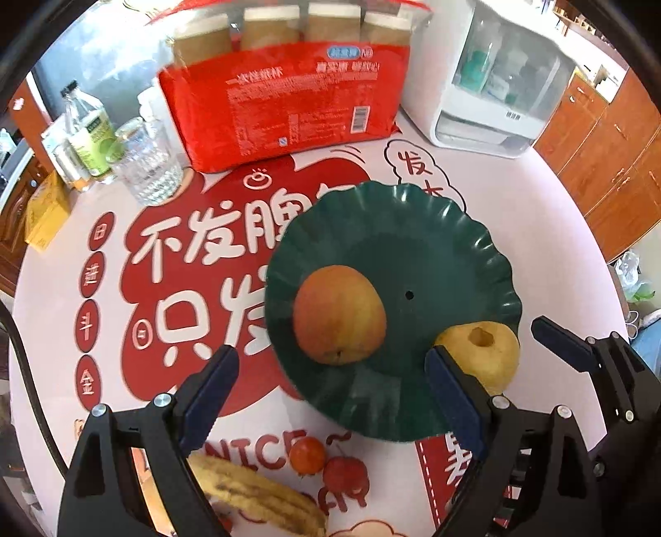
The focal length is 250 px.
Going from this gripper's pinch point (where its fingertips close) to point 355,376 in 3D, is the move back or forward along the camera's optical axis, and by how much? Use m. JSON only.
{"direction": "forward", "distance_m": 0.055}

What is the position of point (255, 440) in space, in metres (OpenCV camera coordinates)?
(-0.059, 0.129, 0.169)

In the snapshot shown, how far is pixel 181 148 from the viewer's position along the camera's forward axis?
0.789 feet

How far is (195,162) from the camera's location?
25.6 centimetres

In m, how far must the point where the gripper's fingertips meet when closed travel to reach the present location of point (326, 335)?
0.018

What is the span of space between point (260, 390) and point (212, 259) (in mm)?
132

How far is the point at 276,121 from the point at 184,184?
142 mm

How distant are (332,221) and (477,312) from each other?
6.42 inches

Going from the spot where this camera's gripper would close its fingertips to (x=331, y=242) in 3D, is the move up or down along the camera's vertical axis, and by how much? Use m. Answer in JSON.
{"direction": "up", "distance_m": 0.068}

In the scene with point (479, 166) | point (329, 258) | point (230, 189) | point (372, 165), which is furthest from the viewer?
point (479, 166)

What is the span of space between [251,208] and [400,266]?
16.6cm

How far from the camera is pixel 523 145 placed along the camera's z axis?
1.020 ft

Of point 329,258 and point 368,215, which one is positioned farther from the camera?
point 368,215

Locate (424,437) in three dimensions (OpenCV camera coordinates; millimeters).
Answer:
(72, 119, 155)

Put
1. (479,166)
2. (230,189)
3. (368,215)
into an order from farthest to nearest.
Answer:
(479,166)
(230,189)
(368,215)

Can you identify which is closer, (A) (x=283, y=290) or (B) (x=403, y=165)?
(A) (x=283, y=290)

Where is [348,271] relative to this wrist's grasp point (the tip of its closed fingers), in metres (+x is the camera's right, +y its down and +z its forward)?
(0.013, -0.041, 0.036)

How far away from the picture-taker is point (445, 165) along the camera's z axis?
1.017 feet

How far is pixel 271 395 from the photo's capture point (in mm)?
186

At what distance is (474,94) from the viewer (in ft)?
0.712

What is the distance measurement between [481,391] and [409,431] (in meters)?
0.111

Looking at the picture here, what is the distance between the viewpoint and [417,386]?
0.185 m

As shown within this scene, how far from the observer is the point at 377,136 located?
1.014 ft

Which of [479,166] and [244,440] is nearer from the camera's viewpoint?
[244,440]

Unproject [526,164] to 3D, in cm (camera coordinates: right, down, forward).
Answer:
(39.1, -22.9, 35.1)

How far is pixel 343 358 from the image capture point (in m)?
0.162

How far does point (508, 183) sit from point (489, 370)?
1.108 feet
